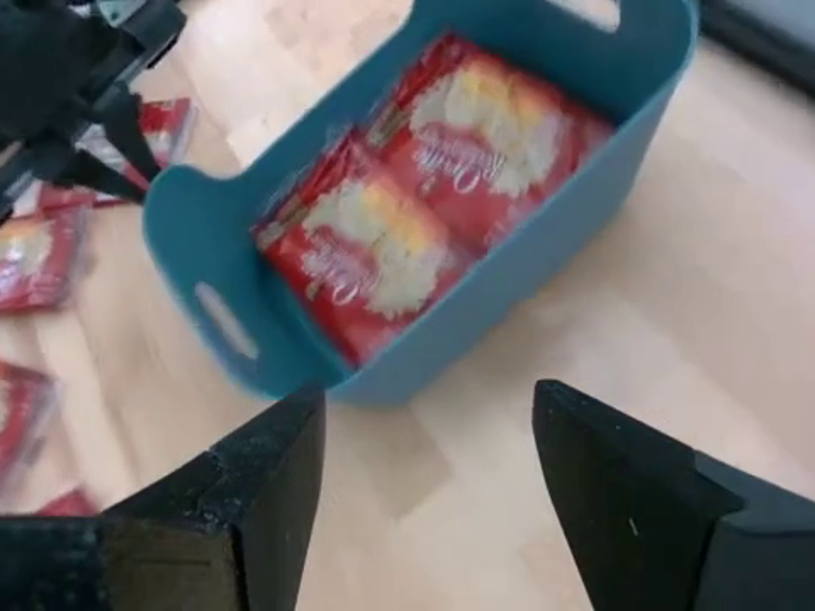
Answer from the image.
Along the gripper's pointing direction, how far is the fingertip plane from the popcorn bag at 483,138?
10.1 inches
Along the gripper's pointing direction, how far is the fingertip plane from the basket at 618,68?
9.0 inches
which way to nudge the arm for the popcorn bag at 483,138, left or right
right
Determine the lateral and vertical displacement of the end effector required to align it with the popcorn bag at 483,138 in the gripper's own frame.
2.2 inches right; 1.4 inches up
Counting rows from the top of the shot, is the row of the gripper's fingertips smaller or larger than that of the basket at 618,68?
larger
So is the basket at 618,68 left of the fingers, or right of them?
right
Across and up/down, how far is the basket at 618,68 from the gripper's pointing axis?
4.8 inches right; 2.9 inches up
